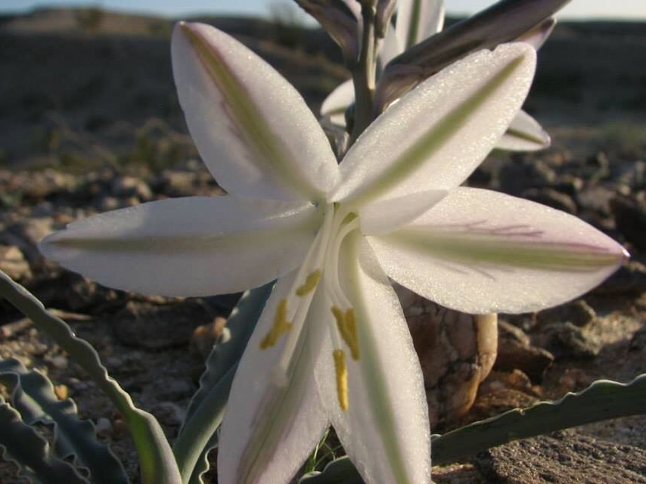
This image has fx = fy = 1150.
lens-to-white lily flower located at (422, 27) distance: 333 millimeters
lens-to-point (222, 361) distance: 263 millimeters
lens-to-point (580, 373) distance: 326 millimeters
lens-to-white petal located at (187, 243) distance: 218 millimeters
lens-to-point (392, 88) distance: 276 millimeters
